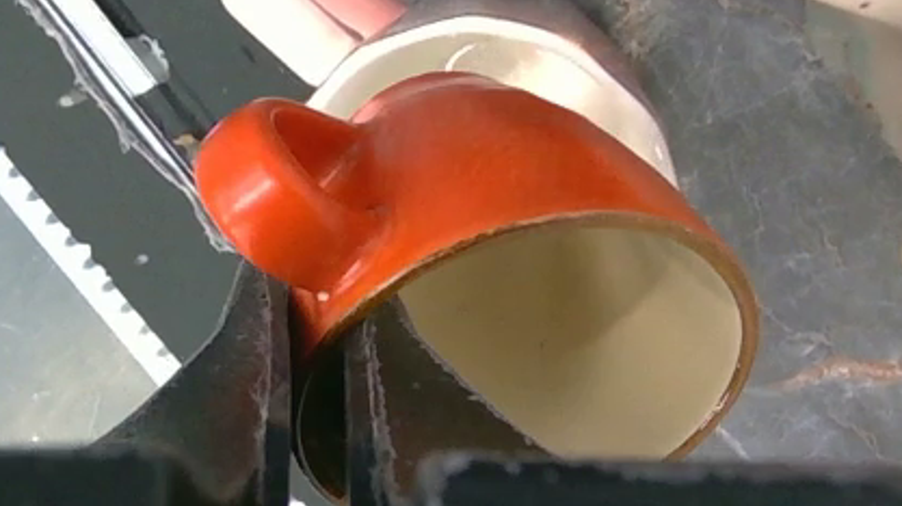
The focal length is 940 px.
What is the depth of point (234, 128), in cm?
11.3
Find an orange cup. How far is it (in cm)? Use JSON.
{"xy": [463, 206], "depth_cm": 11.2}
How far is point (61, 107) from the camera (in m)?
0.331
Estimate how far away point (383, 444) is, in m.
0.076
